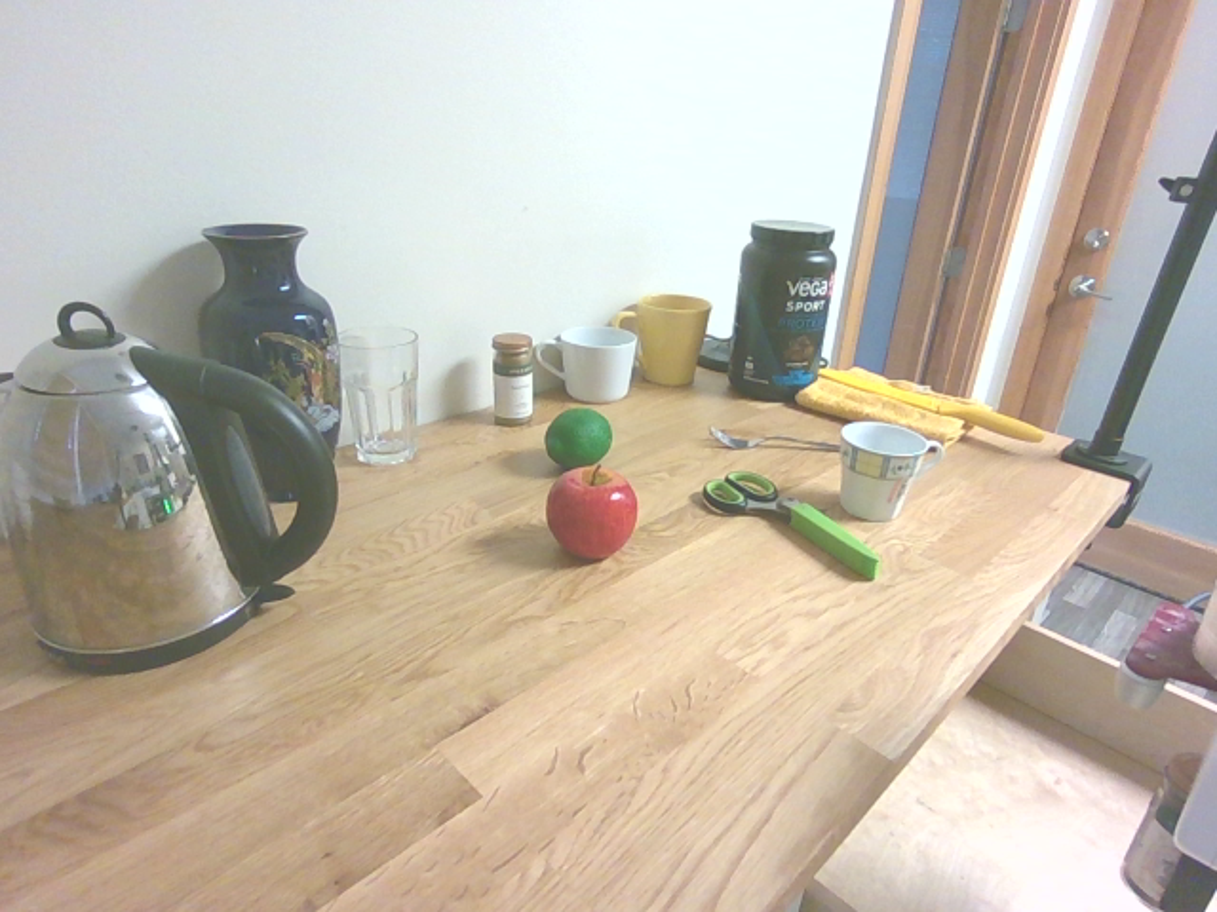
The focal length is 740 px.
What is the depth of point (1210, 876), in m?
0.46
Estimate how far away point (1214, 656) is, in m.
0.44
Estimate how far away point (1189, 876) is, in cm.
47.1
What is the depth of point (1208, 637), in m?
0.44
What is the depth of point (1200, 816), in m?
0.40
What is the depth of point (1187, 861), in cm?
46.7
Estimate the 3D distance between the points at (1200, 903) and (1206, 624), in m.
0.19
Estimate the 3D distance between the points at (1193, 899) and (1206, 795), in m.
0.14
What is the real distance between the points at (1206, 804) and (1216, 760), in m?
0.03
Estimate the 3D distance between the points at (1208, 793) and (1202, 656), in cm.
8.7
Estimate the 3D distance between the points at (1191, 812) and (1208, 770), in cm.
2.6
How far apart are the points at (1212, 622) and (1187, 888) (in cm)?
18.1
